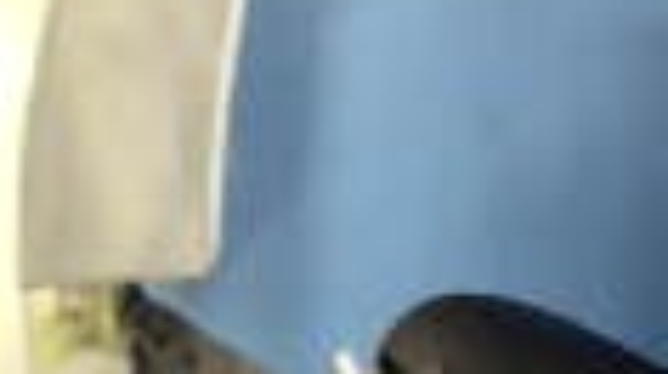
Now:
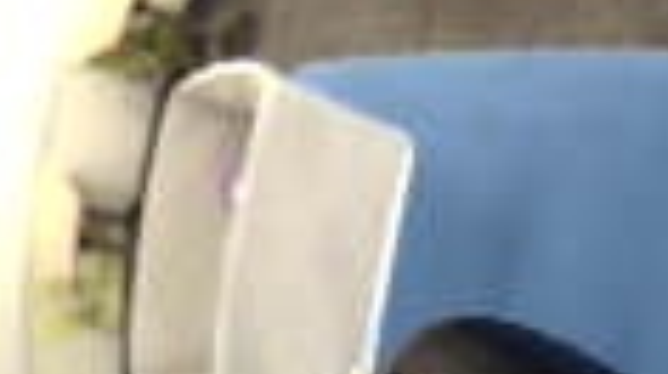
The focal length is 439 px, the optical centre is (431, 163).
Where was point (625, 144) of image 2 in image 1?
out of view
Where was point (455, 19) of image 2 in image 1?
out of view
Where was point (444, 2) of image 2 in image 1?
out of view
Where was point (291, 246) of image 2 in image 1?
[113, 3]
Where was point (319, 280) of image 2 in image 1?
[149, 47]
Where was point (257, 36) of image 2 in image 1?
hidden
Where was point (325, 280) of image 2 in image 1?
[157, 48]
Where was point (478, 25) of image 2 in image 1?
out of view
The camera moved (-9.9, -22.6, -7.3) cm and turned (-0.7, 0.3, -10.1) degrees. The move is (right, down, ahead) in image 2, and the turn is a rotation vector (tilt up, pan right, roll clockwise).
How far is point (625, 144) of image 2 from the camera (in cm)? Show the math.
Match in image 1: out of view, so can't triangulate
Depth ≈ 30.9 cm
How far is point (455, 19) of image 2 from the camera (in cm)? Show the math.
Match in image 1: out of view, so can't triangulate
Depth ≈ 138.3 cm
